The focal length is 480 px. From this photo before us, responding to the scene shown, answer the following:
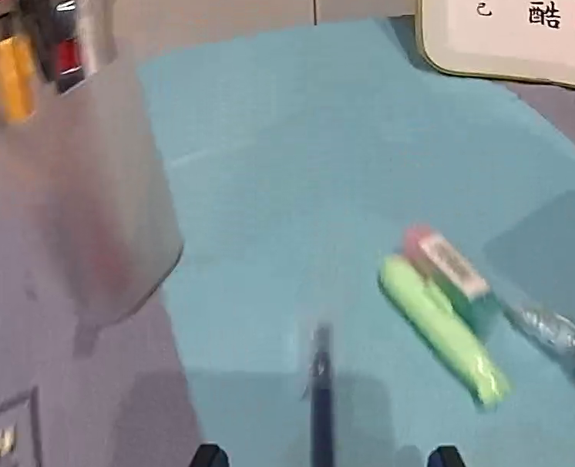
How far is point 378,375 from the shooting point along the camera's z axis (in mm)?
156

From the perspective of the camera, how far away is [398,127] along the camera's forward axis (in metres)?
0.27

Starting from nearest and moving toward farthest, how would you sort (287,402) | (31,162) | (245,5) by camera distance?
1. (31,162)
2. (287,402)
3. (245,5)

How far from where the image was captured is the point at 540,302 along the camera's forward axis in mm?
172

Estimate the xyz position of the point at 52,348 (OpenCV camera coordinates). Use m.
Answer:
(-0.100, 0.043, 0.177)

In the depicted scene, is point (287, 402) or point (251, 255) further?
point (251, 255)

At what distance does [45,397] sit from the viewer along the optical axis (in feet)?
0.53

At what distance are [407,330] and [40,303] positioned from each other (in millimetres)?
162

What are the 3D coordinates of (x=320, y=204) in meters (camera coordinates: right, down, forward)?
(0.015, -0.014, 0.225)

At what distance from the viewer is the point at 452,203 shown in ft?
0.72

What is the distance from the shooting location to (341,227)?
0.21m

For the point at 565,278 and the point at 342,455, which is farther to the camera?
the point at 565,278

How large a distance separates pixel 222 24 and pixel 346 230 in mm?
493

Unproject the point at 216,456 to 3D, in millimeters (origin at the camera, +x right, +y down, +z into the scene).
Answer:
(-18, 54, 105)

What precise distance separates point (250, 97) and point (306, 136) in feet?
0.22

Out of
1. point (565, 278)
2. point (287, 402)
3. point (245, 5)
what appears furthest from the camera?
point (245, 5)

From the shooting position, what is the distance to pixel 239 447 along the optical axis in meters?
0.14

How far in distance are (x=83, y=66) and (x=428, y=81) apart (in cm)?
24.1

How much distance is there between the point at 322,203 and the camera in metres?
0.23

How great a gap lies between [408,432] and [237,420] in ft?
0.19

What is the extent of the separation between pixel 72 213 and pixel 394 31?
34.9 cm

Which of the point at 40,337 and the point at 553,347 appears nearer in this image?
the point at 553,347

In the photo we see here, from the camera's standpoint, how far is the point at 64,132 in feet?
0.44
